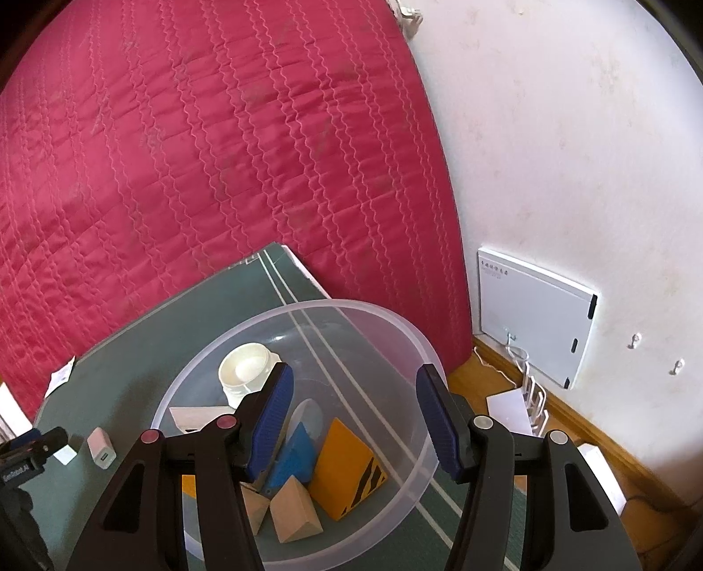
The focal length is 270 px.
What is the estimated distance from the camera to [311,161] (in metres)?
0.56

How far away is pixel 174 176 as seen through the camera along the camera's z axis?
1.476 feet

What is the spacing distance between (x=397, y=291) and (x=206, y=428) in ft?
2.28

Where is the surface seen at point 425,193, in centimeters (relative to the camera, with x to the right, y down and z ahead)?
(19.6, -24.7, 68.6)

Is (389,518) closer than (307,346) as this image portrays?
Yes

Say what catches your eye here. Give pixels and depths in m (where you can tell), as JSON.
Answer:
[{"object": "charger", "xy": [102, 449]}, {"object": "white wall", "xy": [574, 152]}, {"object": "white router", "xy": [534, 316], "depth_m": 0.633}, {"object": "blue block", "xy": [295, 458], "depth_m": 0.127}, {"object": "orange block", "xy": [343, 463], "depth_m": 0.116}]

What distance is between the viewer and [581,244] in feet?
1.41

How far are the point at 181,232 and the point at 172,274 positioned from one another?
0.10m

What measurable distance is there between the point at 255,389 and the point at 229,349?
0.06m

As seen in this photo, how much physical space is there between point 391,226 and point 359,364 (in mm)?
514

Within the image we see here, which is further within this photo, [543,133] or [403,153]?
[403,153]

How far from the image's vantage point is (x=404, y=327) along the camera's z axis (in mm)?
187

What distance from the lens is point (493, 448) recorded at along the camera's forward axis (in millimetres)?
58

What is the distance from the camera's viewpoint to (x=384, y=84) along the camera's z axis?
1.785ft

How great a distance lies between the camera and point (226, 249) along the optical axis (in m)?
0.55

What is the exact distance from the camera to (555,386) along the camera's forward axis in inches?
24.40

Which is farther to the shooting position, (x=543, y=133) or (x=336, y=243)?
(x=336, y=243)

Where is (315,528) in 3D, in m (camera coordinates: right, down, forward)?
(-0.018, 0.121, 0.095)
